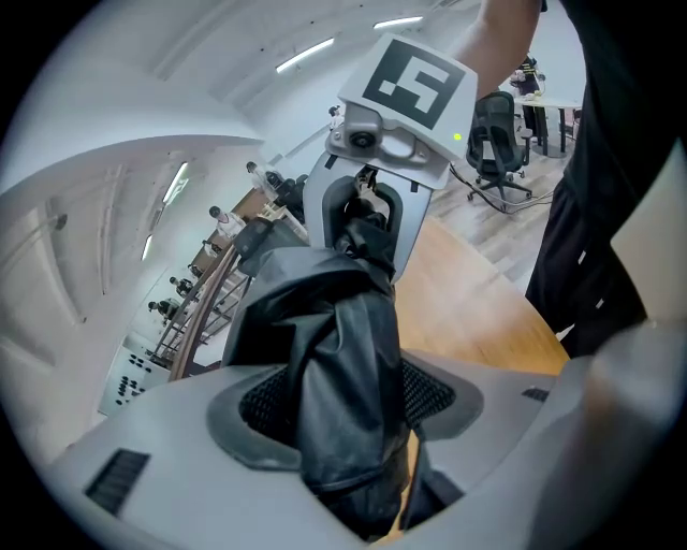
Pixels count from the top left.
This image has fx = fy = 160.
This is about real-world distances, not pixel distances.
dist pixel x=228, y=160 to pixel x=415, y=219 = 5011 millimetres
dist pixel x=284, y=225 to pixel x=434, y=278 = 1189 millimetres
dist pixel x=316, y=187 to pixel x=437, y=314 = 340 millimetres
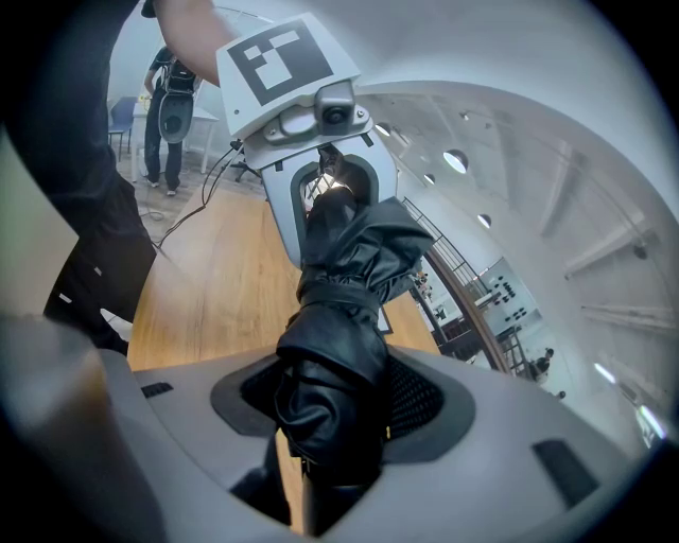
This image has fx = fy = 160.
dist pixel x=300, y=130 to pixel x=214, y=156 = 3571 millimetres
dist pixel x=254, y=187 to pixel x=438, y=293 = 4810 millimetres
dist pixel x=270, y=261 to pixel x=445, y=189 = 6470 millimetres
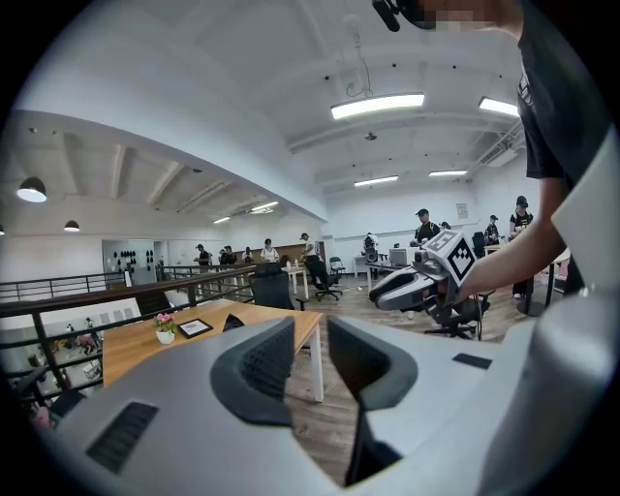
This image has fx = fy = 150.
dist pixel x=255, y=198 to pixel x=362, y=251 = 4283 millimetres
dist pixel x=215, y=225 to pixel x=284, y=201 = 4801 millimetres
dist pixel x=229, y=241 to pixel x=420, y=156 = 7702 millimetres
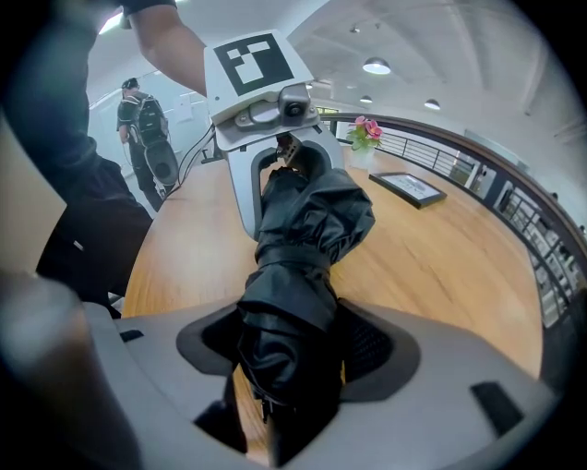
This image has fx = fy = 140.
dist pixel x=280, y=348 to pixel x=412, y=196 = 352 millimetres
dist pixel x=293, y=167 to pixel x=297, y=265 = 125 millimetres
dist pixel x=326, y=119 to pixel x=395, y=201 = 1317 millimetres
